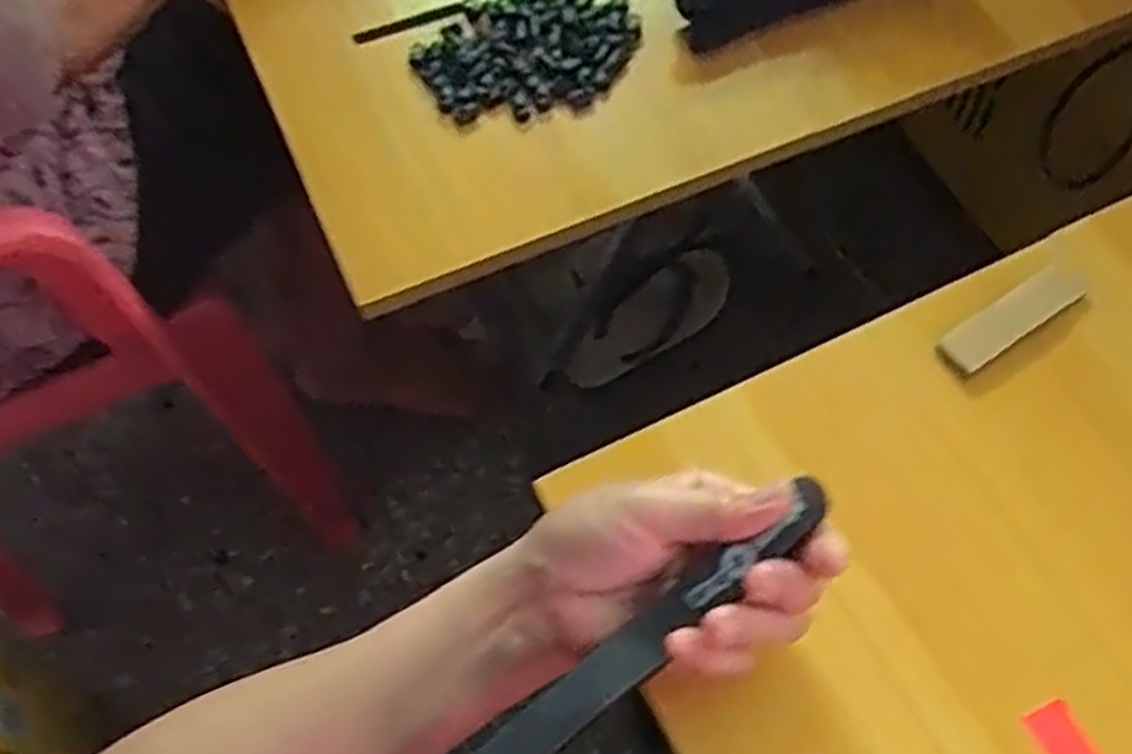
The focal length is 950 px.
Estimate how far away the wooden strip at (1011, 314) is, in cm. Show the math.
Edges: (947, 362), (1075, 274)
Actual span ≈ 7.7 cm
Span in the image = sqrt((1075 - 947)^2 + (362 - 274)^2) = 155 px
Depth = focal length * actual span / span in the image = 950 * 7.7 / 155 = 47.2 cm
